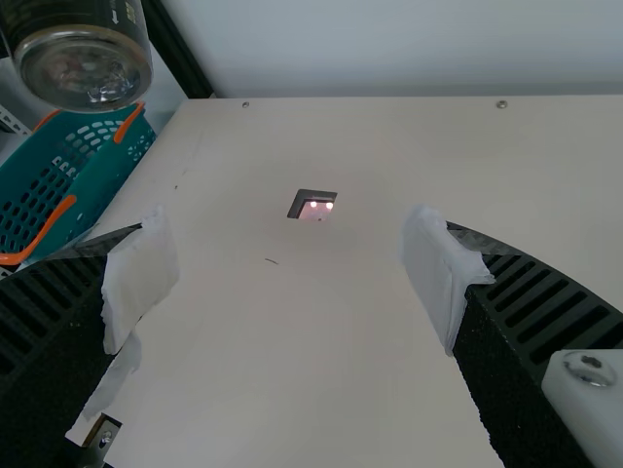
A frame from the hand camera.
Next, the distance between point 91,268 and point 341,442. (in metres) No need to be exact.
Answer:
I get 0.35 metres.
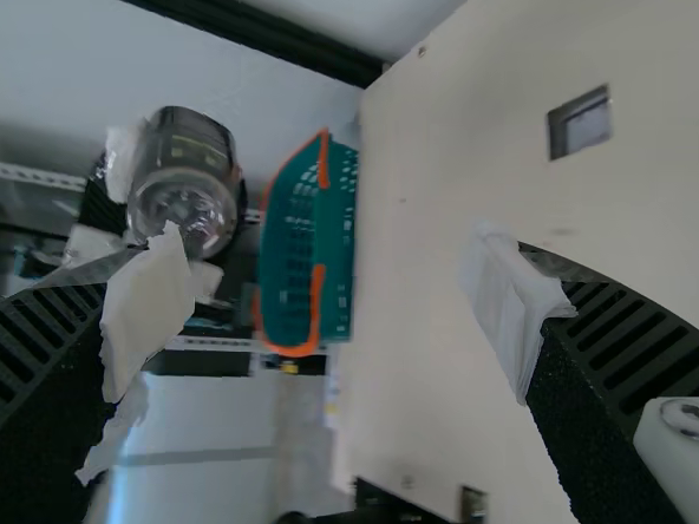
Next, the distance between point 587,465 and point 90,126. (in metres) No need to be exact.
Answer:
I get 1.23 metres.
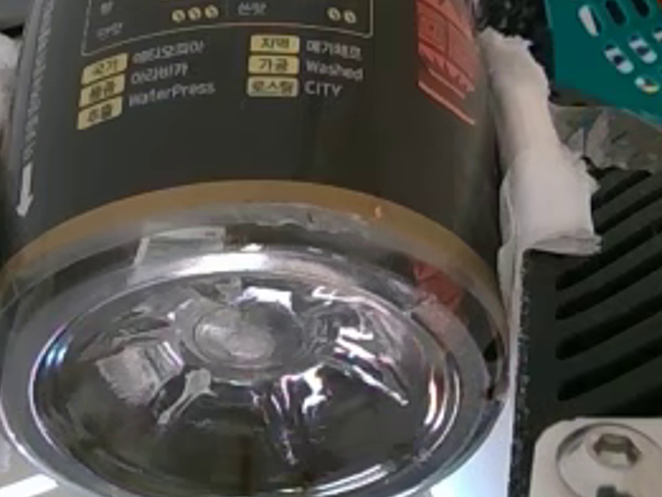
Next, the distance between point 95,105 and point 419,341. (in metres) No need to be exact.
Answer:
I get 0.04 metres.
